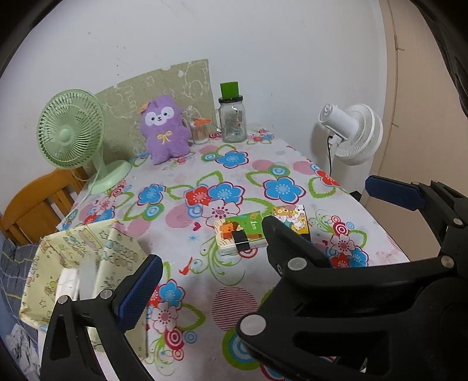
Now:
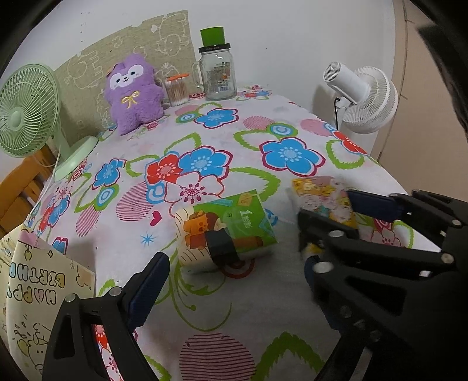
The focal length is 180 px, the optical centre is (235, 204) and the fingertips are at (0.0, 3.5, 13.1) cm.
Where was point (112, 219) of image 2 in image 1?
[162, 226]
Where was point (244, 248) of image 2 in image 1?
[253, 239]
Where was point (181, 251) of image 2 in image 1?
[218, 240]
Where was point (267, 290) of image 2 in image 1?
[264, 264]
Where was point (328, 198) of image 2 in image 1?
[292, 217]
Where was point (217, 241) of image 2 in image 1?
[238, 236]
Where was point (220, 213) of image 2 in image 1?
[240, 222]
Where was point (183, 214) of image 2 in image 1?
[218, 222]
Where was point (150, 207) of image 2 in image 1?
[192, 219]
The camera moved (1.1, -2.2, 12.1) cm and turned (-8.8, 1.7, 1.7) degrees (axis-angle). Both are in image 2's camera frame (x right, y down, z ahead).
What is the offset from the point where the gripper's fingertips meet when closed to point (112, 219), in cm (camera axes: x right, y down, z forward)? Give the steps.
Same point in image 1: (162, 226)
Lens distortion: too large to triangulate
Depth ~ 18.0 cm
Right of the camera ~ -14.9 cm
Down from the camera ~ 1.8 cm
From the fingertips = (right, down, depth) - fingertips = (-14.9, 1.8, 18.0) - (0.0, 3.5, 13.1) = (-14.9, -1.7, 4.9) cm
Would the fingertips close on that exact spot? no
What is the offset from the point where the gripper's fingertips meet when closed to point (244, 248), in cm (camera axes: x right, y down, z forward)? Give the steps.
Same point in image 1: (253, 239)
Lens distortion: small
Without the rotation = (253, 239) rotated by (8.8, -1.7, -1.7) degrees = (248, 210)
Shift in y = 210 - 248 = -38 px
Pixels from centre = 210 - 204 = 6 px
Depth = (focal length * move down - pixels from centre * move ahead) / shift = (180 * (-2.2) - 6 * 12.1) / (-38) = (-396 - 72.6) / (-38) = -468.6 / (-38) = 12.3 cm
Right of the camera = (x - centre x) * depth / focal length = (244 - 235) * 12.3 / 180 = 0.6 cm
Down from the camera = (y - centre y) * depth / focal length = (248 - 204) * 12.3 / 180 = 3.0 cm
From the fingertips = (right, down, depth) - fingertips = (0.6, 3.0, 12.3) - (0.0, 3.5, 13.1) = (0.6, -0.5, -0.8) cm
Would the fingertips close on that exact spot? yes
